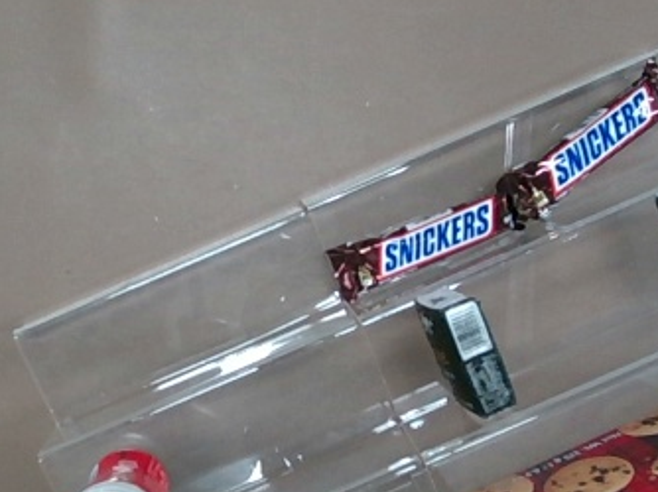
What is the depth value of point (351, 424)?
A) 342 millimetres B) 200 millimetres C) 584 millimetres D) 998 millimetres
C)
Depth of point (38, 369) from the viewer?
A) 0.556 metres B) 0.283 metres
A)
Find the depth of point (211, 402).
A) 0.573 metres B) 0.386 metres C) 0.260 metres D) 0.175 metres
A)
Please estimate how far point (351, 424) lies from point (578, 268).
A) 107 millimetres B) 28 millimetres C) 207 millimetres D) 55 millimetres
C)
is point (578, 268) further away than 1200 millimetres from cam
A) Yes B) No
B)
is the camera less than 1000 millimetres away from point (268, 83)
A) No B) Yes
B)
